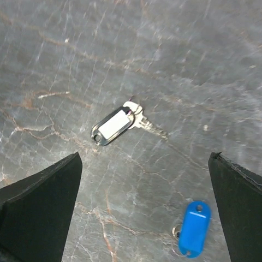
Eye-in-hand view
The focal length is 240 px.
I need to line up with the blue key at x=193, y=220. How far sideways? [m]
right: 0.043 metres
